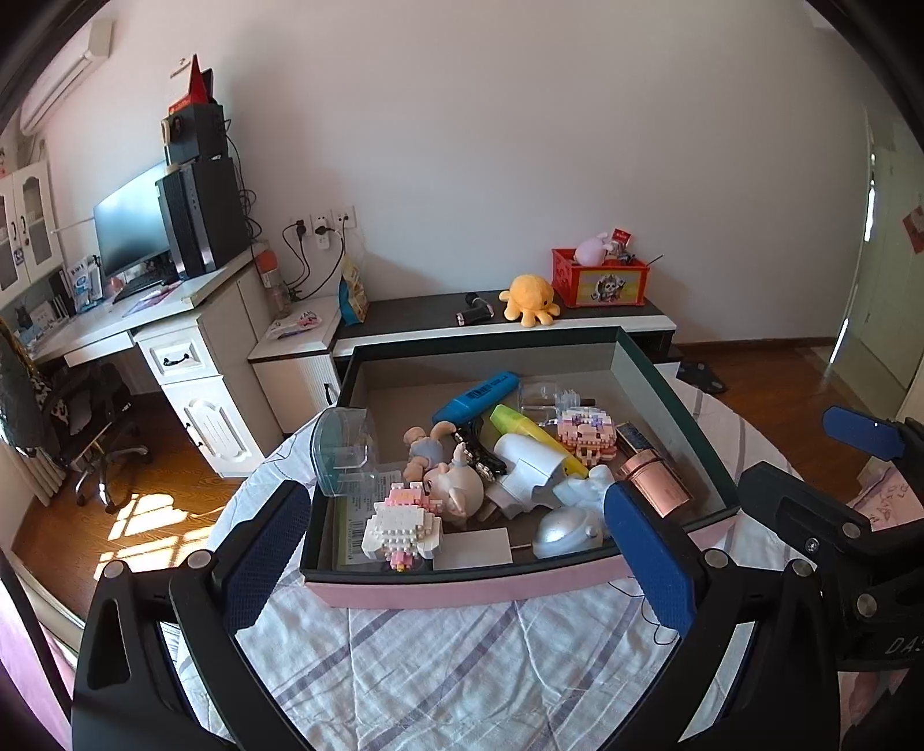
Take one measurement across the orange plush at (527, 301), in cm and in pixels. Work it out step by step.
True span ≈ 16.5 cm
Endpoints: (505, 308), (553, 294)
Span in pixels = sqrt((553 - 505)^2 + (308 - 294)^2) = 50 px
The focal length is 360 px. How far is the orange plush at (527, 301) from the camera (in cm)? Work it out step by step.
Distance = focal length * true span / span in pixels = 360 * 16.5 / 50 = 118.8 cm
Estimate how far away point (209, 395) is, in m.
0.92
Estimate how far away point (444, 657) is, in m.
0.17
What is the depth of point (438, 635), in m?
0.18
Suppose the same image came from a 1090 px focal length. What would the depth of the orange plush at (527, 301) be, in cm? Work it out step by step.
Distance = focal length * true span / span in pixels = 1090 * 16.5 / 50 = 359.7 cm
